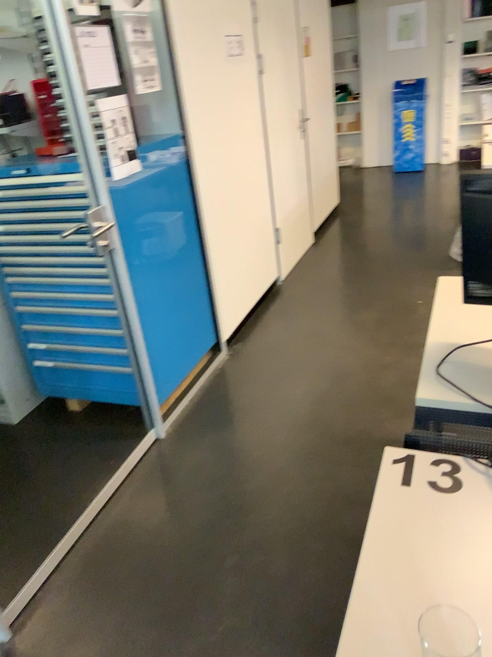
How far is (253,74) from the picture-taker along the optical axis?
3420 millimetres

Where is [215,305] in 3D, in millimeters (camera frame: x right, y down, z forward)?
(-168, -90, 3084)

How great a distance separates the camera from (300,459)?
2287mm

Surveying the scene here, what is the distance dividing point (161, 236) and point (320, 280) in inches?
72.0

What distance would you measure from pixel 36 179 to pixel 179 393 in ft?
3.98

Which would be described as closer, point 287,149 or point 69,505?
point 69,505

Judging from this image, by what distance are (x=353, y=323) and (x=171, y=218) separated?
1375 millimetres

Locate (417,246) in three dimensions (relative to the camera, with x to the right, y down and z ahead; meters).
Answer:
(1.44, -0.62, 4.53)

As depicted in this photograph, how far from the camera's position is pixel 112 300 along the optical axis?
95.3 inches

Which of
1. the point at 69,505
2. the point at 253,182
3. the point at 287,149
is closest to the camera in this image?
the point at 69,505

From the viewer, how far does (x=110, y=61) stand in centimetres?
206

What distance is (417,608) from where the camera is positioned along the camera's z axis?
829mm

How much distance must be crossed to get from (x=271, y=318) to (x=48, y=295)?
4.91 feet

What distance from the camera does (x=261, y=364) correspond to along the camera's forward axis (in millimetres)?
3049

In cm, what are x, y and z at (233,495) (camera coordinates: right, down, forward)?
(-5, 68, 214)

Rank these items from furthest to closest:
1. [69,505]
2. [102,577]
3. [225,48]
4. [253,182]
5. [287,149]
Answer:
[287,149]
[253,182]
[225,48]
[69,505]
[102,577]

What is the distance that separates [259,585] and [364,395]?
1.18 meters

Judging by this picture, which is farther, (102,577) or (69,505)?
(69,505)

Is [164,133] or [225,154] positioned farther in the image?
[225,154]

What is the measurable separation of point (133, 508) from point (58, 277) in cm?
110

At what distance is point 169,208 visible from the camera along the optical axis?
101 inches

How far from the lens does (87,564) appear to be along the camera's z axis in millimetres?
1919

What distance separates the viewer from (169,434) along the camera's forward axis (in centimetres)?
255
